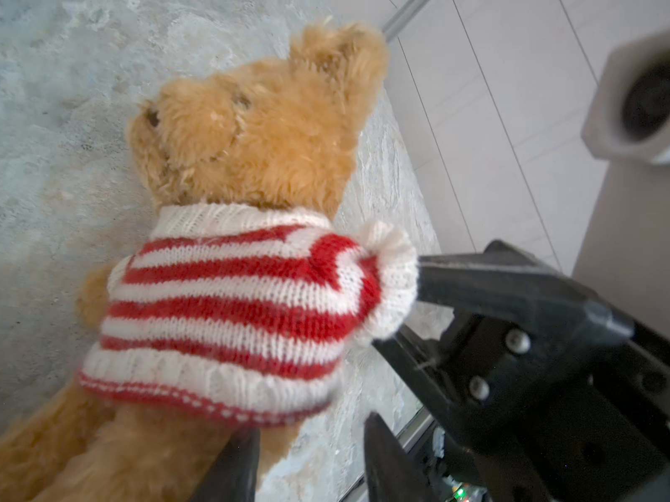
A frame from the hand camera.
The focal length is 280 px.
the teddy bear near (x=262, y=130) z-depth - 11 centimeters
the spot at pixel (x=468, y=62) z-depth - 65 centimeters
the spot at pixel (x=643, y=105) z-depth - 10 centimeters
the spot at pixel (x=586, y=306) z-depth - 9 centimeters
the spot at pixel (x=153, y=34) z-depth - 27 centimeters
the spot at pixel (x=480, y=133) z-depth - 64 centimeters
